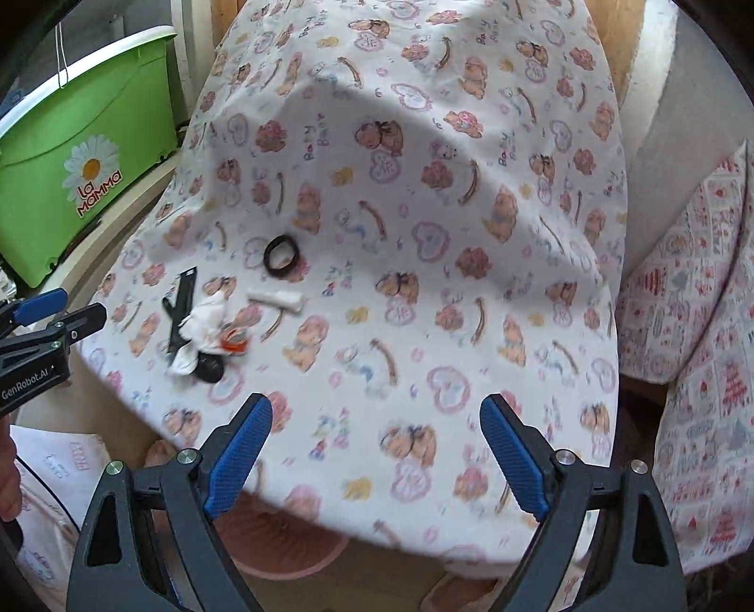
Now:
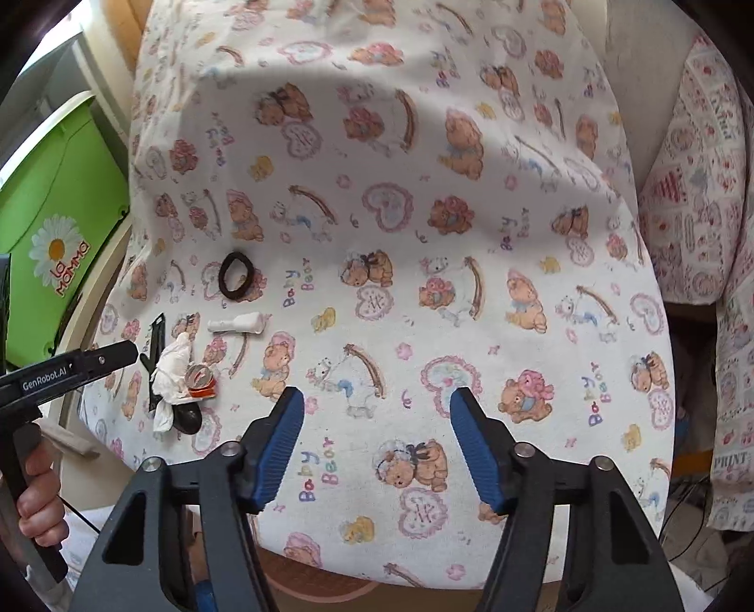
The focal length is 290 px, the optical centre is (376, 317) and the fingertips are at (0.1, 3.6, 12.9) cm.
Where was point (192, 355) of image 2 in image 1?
[225, 313]
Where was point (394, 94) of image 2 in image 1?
[469, 163]
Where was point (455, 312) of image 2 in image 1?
[461, 336]
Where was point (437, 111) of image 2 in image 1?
[494, 184]
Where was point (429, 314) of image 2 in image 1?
[441, 332]
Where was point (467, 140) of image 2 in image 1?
[507, 213]
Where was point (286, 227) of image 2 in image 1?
[343, 231]
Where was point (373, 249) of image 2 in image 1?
[407, 271]
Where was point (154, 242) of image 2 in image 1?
[207, 200]
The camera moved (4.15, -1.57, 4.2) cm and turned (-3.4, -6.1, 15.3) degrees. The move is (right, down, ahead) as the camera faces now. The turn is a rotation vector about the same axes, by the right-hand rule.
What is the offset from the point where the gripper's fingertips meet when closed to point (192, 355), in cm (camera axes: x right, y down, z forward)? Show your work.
Match in image 1: (225, 313)
Lens distortion: too large to triangulate
Depth ≈ 19.7 cm
Right of the camera ≈ -14.7 cm
Down from the camera ≈ 3.1 cm
From the fingertips = (right, down, depth) - fingertips = (-14.7, 3.1, 19.7) - (0.1, 3.6, 12.9) = (-14.8, -0.5, 6.8) cm
Between the fingers? no
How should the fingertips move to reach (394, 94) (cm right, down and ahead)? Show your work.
Match in image 1: (469, 163)
Lens distortion: too large to triangulate
Depth ≈ 12.2 cm
Right of the camera ≈ 0.9 cm
Down from the camera ≈ -11.9 cm
From the fingertips = (right, down, depth) - fingertips = (0.9, -11.9, 12.2) - (0.1, 3.6, 12.9) = (0.8, -15.5, -0.7) cm
Between the fingers? no
